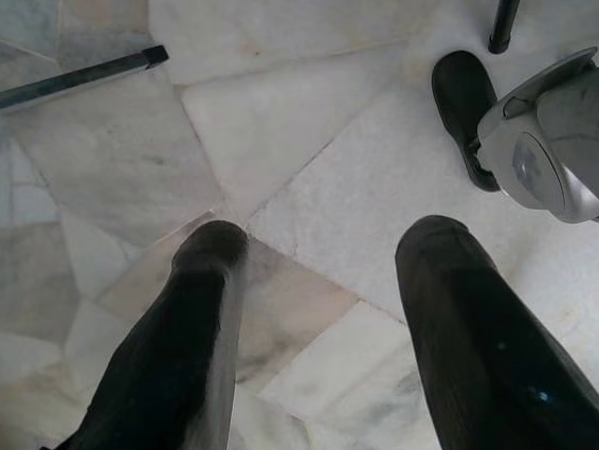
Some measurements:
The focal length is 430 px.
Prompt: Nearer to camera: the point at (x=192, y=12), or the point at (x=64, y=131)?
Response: the point at (x=192, y=12)

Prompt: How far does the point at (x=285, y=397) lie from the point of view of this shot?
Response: approx. 79.3 cm

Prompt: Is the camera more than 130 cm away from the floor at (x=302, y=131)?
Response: no

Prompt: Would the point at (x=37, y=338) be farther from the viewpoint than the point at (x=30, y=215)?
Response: yes

